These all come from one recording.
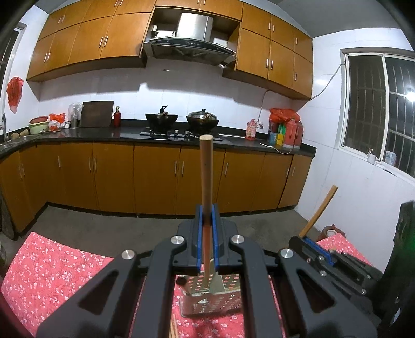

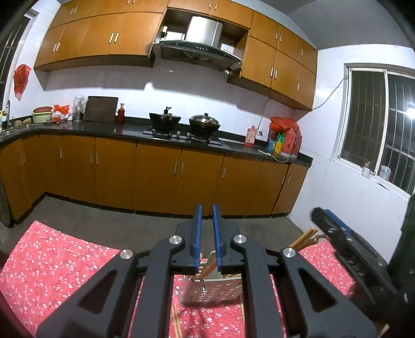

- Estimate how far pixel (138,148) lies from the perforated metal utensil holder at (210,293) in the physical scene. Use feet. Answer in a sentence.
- In the real scene, the perforated metal utensil holder at (210,293) and pixel (138,148) are separated by 3.9 feet, point to point.
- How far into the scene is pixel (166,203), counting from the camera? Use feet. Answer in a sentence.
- From the viewpoint of this photo, pixel (166,203) is 4.8 feet away.
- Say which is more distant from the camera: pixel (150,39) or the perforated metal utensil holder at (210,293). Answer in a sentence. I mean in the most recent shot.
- In terms of distance to the camera, between pixel (150,39) and the perforated metal utensil holder at (210,293) the larger belongs to pixel (150,39).
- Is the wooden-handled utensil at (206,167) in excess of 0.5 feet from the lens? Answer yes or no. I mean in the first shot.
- no
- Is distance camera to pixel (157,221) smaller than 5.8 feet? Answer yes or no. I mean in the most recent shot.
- yes
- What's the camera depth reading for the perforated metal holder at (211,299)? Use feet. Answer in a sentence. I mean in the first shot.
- The perforated metal holder at (211,299) lies at roughly 0.6 feet from the camera.
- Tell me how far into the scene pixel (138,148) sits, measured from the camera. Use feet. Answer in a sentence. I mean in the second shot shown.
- The estimated depth of pixel (138,148) from the camera is 4.0 feet.
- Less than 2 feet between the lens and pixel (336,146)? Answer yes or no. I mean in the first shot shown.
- no
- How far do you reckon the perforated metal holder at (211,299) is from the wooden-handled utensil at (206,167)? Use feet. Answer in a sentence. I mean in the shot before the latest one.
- The segment joining the perforated metal holder at (211,299) and the wooden-handled utensil at (206,167) has a length of 0.7 feet.
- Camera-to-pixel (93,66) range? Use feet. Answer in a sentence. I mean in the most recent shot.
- The camera's distance to pixel (93,66) comes out to 4.1 feet.
